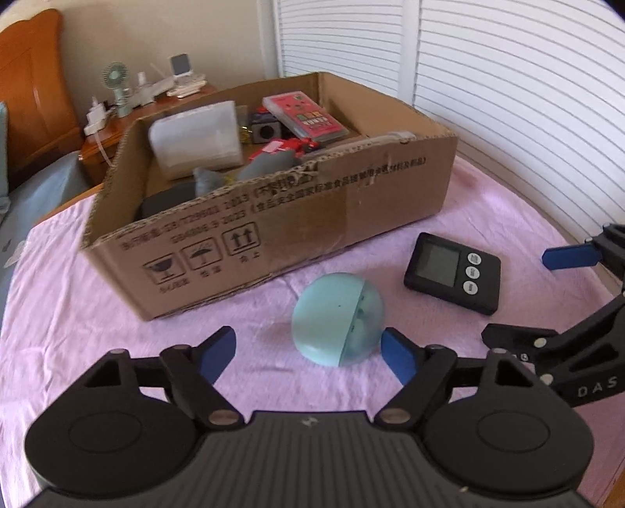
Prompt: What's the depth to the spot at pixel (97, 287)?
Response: around 0.198 metres

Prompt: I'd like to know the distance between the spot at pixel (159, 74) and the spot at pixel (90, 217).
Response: around 1.092 metres

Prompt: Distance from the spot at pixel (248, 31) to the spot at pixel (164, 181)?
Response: around 1.065 metres

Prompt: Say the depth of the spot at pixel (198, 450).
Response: around 0.047 metres

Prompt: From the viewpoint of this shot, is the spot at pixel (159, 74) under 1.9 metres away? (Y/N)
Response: Y

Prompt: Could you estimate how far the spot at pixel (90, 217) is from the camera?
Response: around 0.133 metres

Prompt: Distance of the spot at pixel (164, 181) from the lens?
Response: around 0.268 metres

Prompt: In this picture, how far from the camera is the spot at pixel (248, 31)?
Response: around 0.895 metres

